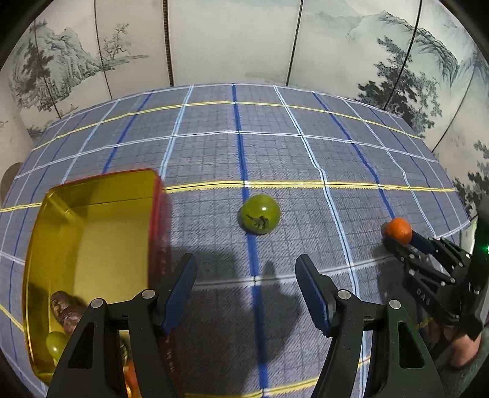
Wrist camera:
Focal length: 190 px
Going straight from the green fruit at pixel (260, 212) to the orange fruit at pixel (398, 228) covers 17.1 centimetres.
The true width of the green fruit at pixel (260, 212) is 3.6 centimetres.
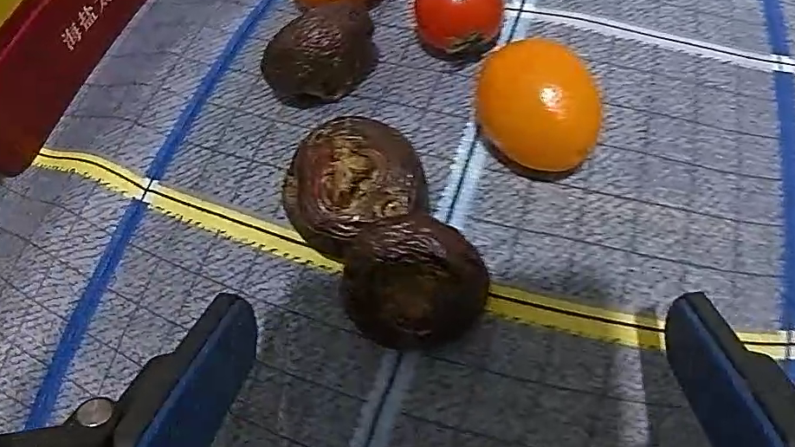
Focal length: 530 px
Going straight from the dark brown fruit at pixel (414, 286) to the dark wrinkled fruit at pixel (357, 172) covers 3.3 centimetres.
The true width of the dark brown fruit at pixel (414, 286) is 3.4 centimetres.
